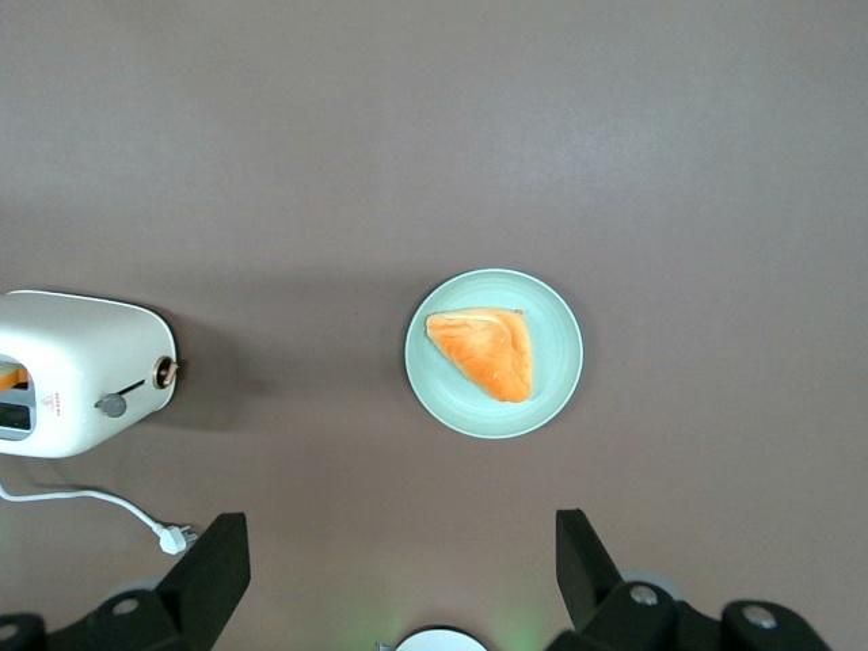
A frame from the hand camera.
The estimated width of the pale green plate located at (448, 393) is 7.9 in.
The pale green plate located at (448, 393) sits 24.4 in from the camera.
